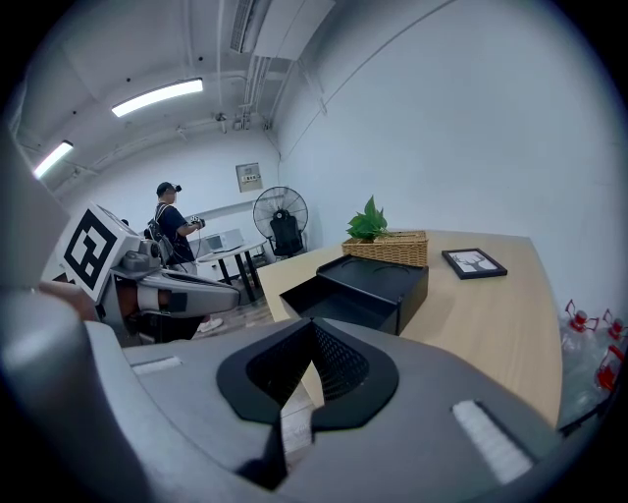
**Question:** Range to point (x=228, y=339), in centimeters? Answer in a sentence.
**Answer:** The estimated depth of point (x=228, y=339) from the camera is 6.1cm.

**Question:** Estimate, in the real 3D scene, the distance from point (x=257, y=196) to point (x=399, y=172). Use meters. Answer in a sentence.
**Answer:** The real-world distance between point (x=257, y=196) and point (x=399, y=172) is approximately 2.568m.

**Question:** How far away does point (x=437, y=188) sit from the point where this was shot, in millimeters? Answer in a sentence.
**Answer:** In this image, the depth of point (x=437, y=188) is roughly 684mm.

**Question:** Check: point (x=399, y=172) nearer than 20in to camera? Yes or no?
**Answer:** no

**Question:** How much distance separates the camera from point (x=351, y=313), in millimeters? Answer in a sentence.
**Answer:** The estimated depth of point (x=351, y=313) from the camera is 302mm.

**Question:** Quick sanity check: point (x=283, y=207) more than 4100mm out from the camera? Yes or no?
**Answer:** no

